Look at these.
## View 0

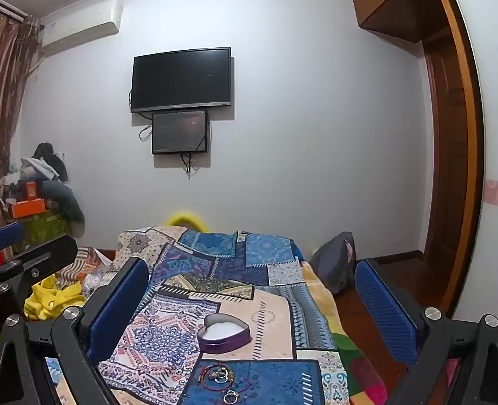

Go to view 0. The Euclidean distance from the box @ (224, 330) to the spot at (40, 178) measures 1.8 metres.
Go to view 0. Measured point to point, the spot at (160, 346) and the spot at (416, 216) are 2.2 metres apart.
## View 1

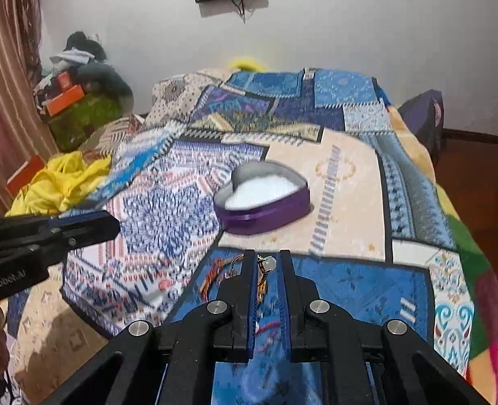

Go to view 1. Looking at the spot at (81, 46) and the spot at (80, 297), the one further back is the spot at (81, 46).
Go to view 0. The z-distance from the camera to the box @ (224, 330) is 0.4 metres.
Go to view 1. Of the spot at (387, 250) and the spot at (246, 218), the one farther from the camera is the spot at (246, 218).
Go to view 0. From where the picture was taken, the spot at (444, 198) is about 1.5 metres away.
